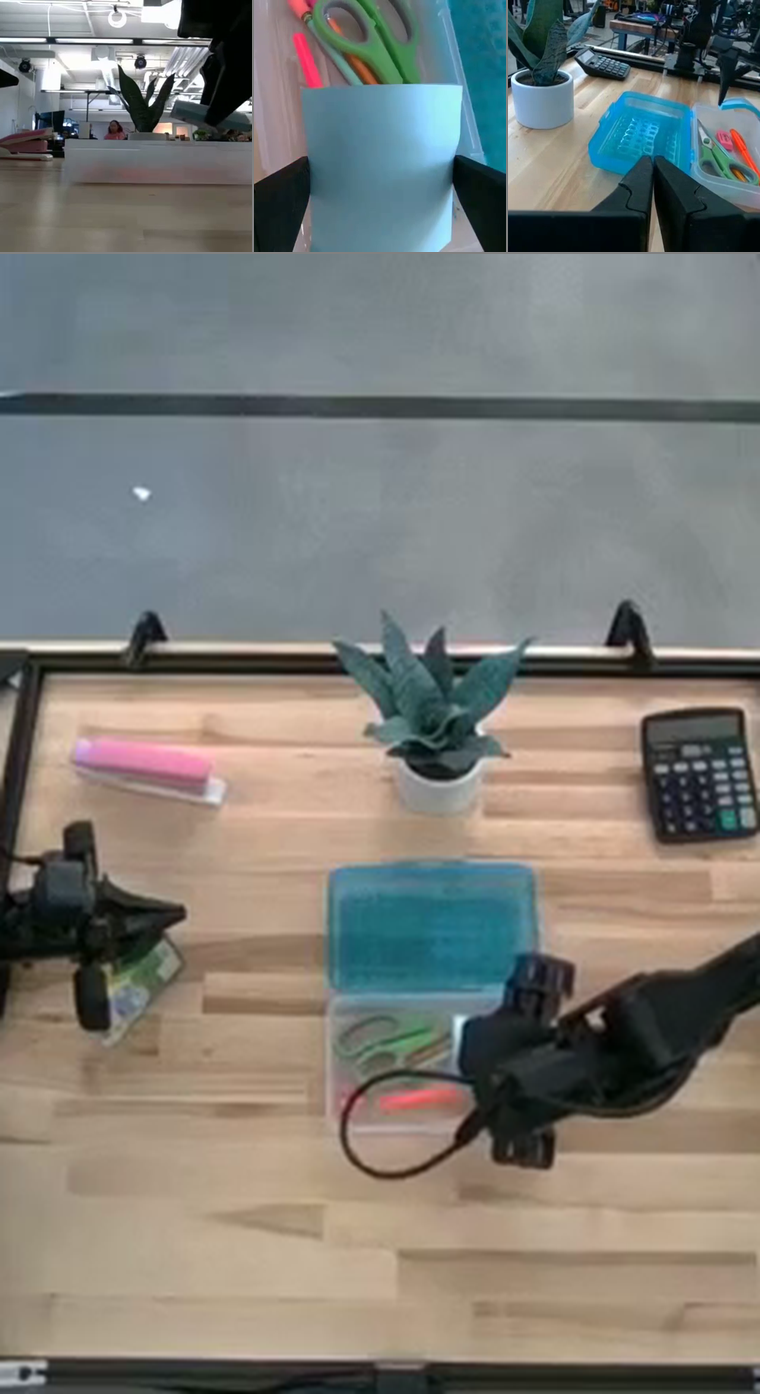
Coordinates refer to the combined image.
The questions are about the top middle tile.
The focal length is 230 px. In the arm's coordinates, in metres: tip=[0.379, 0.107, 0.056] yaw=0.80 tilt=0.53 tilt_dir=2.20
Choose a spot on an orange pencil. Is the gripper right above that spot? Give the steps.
Orange pencil: pixel (360, 68)
Spot straight below the gripper: (385, 165)
Error right in the picture: about -0.008 m
Error up in the picture: about 0.070 m
Picture right, in the arm's axes = (cos(yaw), sin(yaw)) = (cos(0.80), sin(0.80)) = (0.697, 0.717)
Picture up, in the arm's axes = (-sin(yaw), cos(yaw)) = (-0.717, 0.697)
Move = error right * picture right + error up * picture up = -0.008 * (0.697, 0.717) + 0.070 * (-0.717, 0.697) = (-0.056, 0.043) m
Target = tip + move = (0.379, 0.107) + (-0.056, 0.043) = (0.323, 0.150) m
Distance to move = sqrt((-0.056)^2 + 0.043^2) = 0.071 m
Lined up (within 0.02 m)? 0.071 >= 0.02, so no
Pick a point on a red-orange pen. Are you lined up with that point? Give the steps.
Red-orange pen: pixel (306, 59)
Spot straight below the gripper: (385, 165)
Error right in the picture: about -0.048 m
Error up in the picture: about 0.077 m
Picture right, in the arm's axes = (cos(yaw), sin(yaw)) = (cos(0.80), sin(0.80)) = (0.697, 0.717)
Picture up, in the arm's axes = (-sin(yaw), cos(yaw)) = (-0.717, 0.697)
Move = error right * picture right + error up * picture up = -0.048 * (0.697, 0.717) + 0.077 * (-0.717, 0.697) = (-0.089, 0.019) m
Target = tip + move = (0.379, 0.107) + (-0.089, 0.019) = (0.290, 0.126) m
Distance to move = sqrt((-0.089)^2 + 0.019^2) = 0.091 m
Lined up (within 0.02 m)? 0.091 >= 0.02, so no
